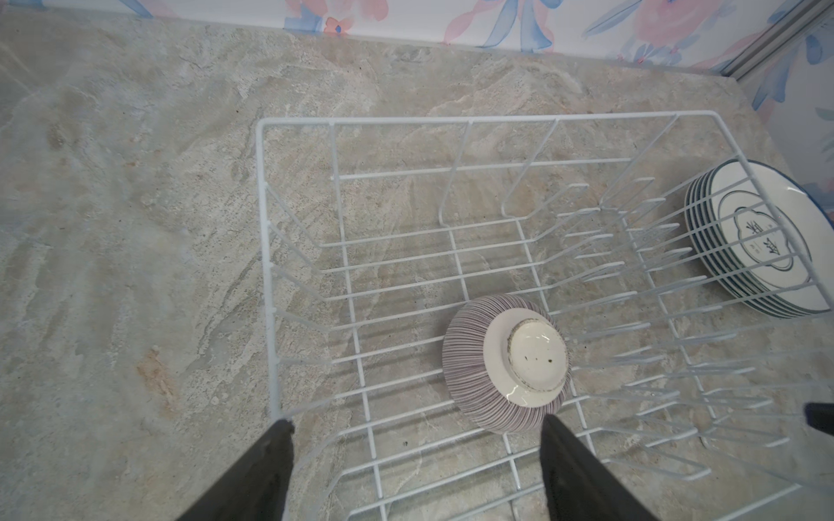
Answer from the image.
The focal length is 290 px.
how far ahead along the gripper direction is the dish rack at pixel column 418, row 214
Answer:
~26.1 cm
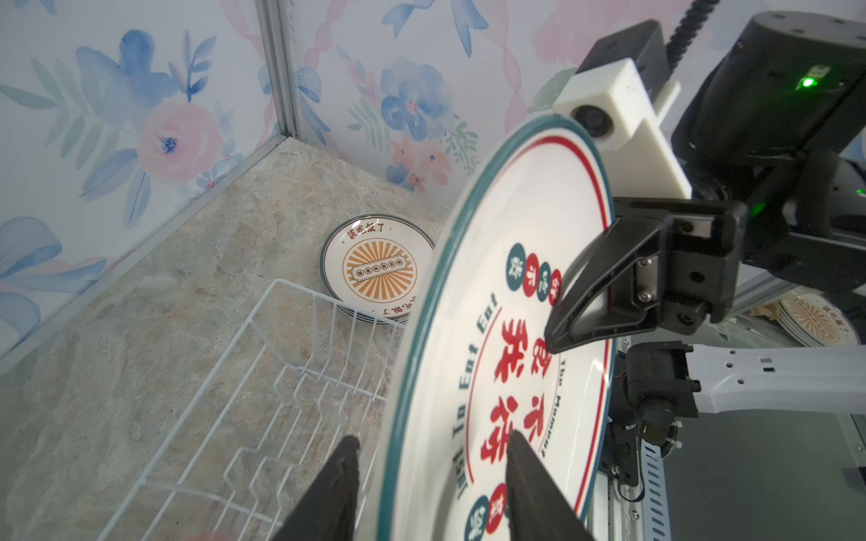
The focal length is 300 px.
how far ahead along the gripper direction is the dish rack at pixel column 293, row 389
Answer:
~24.1 cm
